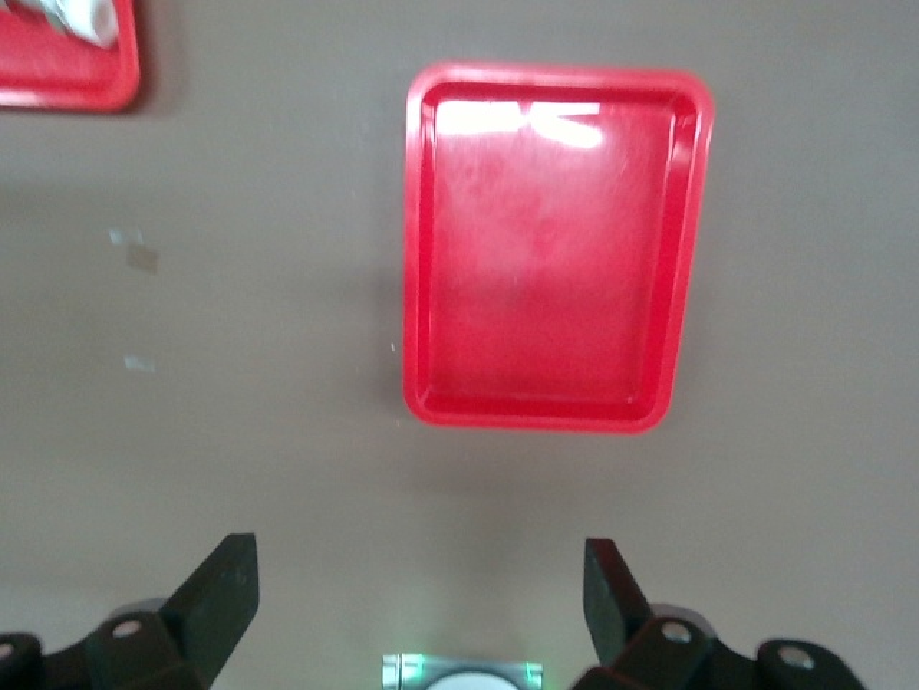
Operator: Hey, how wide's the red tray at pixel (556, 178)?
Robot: Measured across, the red tray at pixel (556, 178) comes to 25.9 centimeters.
